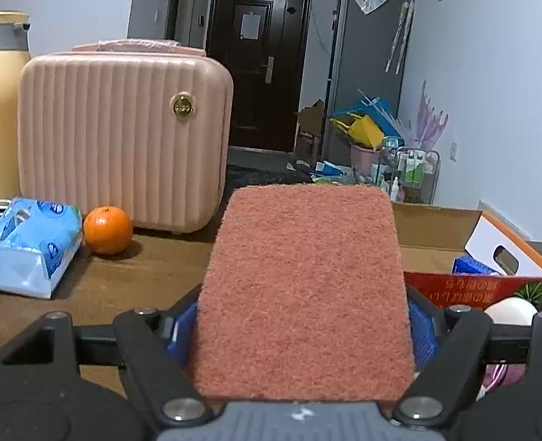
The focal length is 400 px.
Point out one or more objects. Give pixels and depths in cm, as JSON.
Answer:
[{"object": "brown sponge", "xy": [304, 296], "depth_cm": 12.5}]

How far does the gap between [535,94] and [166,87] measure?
1239 millimetres

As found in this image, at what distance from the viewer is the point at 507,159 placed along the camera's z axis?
131.4 cm

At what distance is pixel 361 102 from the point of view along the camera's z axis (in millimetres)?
2678

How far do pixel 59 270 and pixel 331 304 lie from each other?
0.362 m

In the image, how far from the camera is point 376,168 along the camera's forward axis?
2.450 metres

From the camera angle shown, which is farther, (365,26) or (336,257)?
(365,26)

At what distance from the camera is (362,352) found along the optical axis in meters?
0.108

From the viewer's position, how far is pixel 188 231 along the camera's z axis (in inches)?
21.18

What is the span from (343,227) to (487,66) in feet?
5.677

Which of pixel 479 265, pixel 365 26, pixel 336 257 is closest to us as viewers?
pixel 336 257

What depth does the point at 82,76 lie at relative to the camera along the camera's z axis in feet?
1.509

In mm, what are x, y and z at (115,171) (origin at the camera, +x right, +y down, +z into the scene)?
(-206, -62, 504)

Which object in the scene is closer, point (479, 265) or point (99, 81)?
point (479, 265)

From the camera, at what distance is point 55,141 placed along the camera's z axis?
1.608 feet

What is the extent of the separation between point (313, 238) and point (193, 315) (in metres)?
0.051

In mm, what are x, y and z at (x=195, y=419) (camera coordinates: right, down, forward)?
(-13, 33, 61)

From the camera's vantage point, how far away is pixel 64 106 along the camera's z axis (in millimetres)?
473
